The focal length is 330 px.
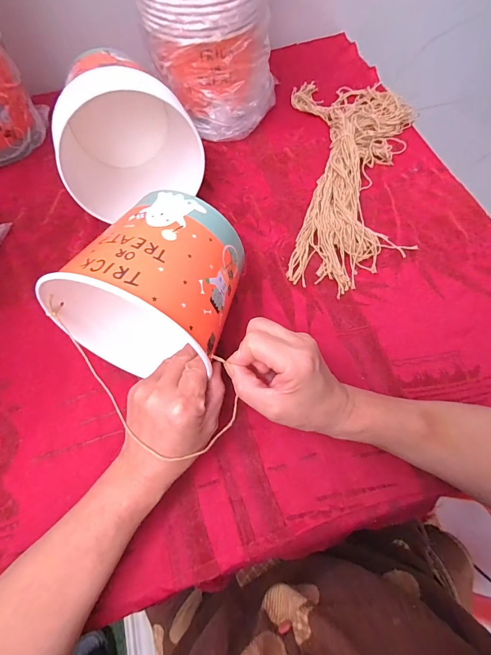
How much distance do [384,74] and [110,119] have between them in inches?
62.10

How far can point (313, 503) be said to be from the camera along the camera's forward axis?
1.010 ft

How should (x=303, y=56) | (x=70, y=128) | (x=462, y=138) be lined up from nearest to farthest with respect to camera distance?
(x=70, y=128) < (x=303, y=56) < (x=462, y=138)

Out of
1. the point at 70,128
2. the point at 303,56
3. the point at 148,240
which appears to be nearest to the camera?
the point at 148,240

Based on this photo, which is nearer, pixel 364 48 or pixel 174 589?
pixel 174 589

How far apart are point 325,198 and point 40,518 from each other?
0.498 metres

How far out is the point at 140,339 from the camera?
0.369m

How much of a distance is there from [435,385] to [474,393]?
40 mm

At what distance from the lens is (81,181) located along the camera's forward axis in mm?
478

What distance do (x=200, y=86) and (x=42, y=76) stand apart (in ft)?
1.155

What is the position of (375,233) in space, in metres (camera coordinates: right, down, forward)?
(0.174, -0.126, 0.439)

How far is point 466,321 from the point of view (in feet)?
1.266

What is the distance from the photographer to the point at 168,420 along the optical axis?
252 mm

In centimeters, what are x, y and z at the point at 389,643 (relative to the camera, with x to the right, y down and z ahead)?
(9.7, 21.3, 22.0)

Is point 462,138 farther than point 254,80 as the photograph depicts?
Yes

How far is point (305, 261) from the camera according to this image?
1.390 ft

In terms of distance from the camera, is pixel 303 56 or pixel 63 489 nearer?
pixel 63 489

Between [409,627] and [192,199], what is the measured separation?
37.5 centimetres

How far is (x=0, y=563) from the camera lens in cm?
29.7

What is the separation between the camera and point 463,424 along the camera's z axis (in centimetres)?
28.1

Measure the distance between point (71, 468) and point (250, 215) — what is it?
37.5 centimetres

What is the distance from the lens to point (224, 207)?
1.526ft

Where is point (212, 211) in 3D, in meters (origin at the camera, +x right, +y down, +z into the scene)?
(-0.032, -0.111, 0.312)
